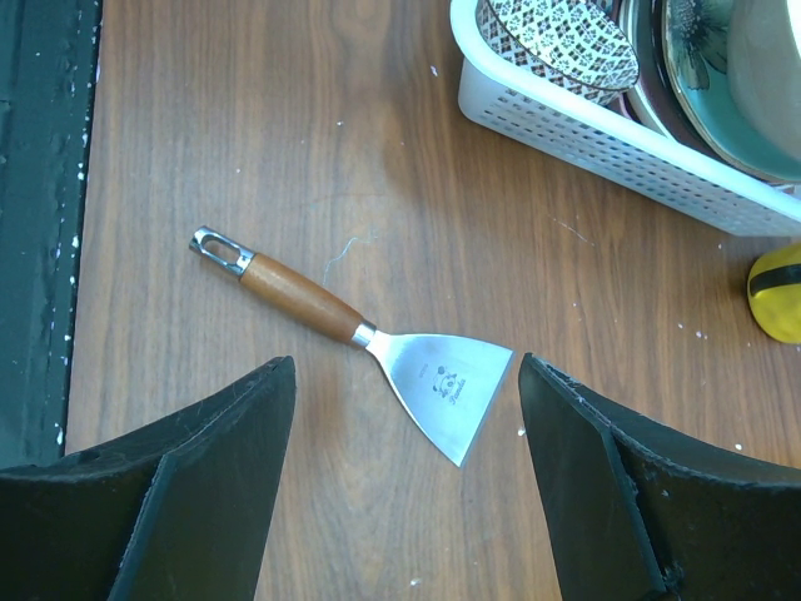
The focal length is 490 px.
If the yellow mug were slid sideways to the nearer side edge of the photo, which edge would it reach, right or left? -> right
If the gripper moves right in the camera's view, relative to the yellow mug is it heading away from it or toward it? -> toward it
